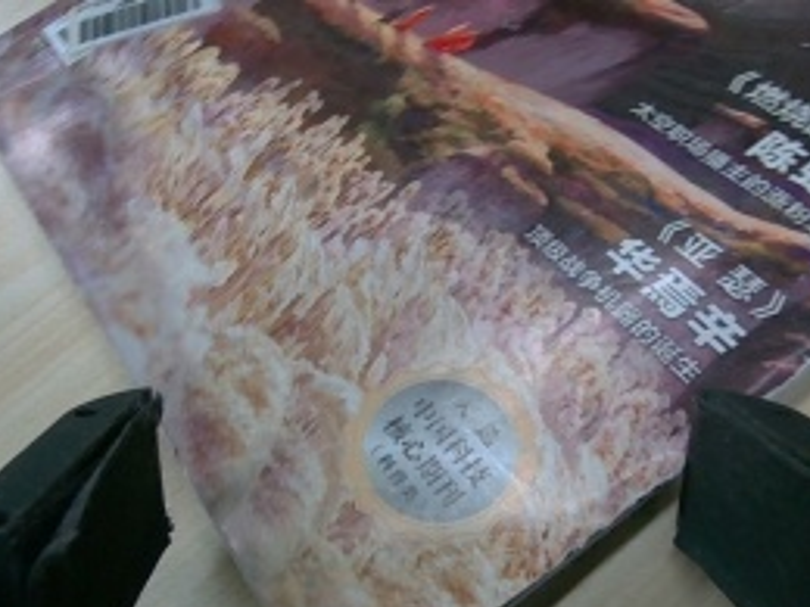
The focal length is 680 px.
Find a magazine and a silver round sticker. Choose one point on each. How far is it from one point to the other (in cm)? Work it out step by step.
Magazine: at (443, 225), depth ≈ 11.1 cm
Silver round sticker: at (443, 440), depth ≈ 9.5 cm
Offset across the image ≈ 3.4 cm
Depth offset = 11.1 - 9.5 = 1.6 cm
Total distance = √(offset across the image² + depth offset²) = √(3.4² + 1.6²) = 3.8 cm
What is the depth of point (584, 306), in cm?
9.9
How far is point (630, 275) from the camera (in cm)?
9.9
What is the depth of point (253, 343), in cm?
10.9
